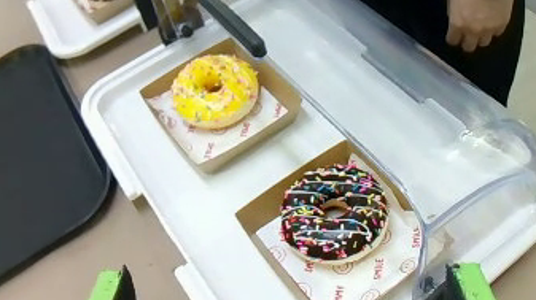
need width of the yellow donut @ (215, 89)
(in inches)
3.7 in
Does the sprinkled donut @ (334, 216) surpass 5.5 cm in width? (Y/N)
Y
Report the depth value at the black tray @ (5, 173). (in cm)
60.5 cm
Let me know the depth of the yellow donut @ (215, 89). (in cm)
62.8 cm
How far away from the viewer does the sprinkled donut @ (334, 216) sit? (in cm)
48.4 cm
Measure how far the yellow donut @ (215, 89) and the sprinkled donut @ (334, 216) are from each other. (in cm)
22.3 cm
